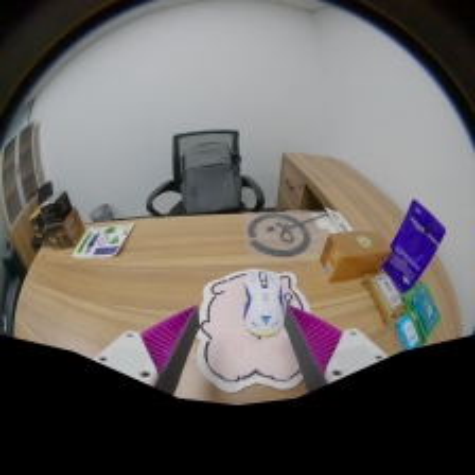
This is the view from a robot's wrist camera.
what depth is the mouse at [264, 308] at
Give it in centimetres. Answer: about 26.2 cm
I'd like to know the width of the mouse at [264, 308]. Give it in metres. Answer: about 0.060 m
